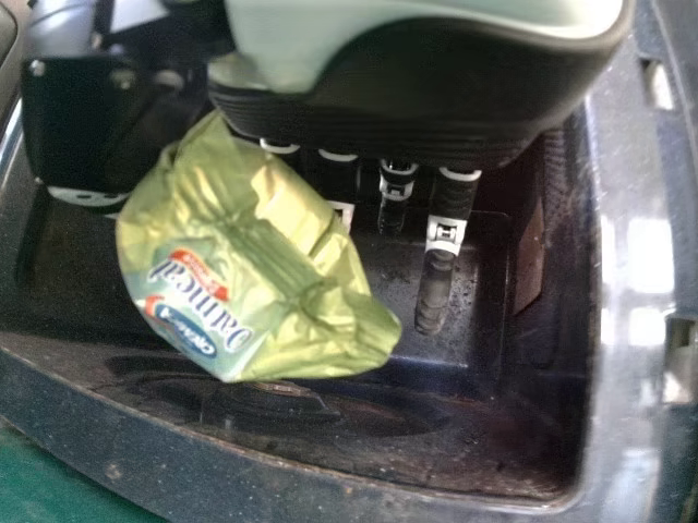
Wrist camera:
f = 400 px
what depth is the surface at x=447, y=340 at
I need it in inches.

Depth: 14.7 inches.

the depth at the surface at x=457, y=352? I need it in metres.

That's 0.365 metres.

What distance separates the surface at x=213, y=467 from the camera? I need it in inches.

Roughly 4.1 inches from the viewpoint.

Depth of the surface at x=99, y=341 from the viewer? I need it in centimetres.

The camera is 25.8 centimetres from the surface at x=99, y=341.

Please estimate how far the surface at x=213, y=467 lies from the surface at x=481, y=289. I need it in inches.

~12.4 inches

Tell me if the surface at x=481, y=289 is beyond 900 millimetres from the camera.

No

